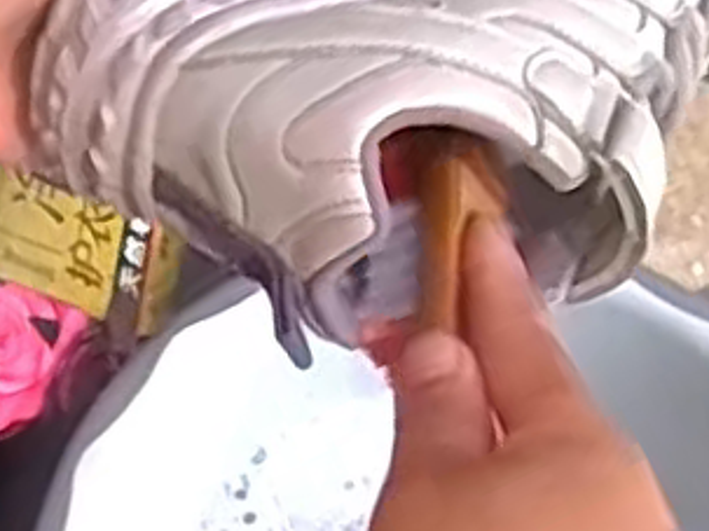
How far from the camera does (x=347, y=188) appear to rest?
296 millimetres

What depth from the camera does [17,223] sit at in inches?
23.96

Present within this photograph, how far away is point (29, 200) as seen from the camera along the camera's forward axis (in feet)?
2.02

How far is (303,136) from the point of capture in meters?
0.30

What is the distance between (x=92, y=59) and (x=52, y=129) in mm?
24

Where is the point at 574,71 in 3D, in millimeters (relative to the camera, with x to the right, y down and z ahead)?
(52, -46, 324)

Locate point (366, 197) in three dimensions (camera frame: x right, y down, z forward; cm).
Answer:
(0.2, -1.5, 29.7)

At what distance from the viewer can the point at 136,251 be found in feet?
2.16

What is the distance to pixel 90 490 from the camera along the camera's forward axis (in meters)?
0.65

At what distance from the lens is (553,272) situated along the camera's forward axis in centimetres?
37.0

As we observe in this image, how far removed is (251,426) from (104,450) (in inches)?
2.96

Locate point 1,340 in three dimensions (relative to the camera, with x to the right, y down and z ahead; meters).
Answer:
(-0.154, 0.033, 0.589)

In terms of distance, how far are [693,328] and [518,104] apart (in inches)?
13.48

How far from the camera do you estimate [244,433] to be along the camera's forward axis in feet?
2.25

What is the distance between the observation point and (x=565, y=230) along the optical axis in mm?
370
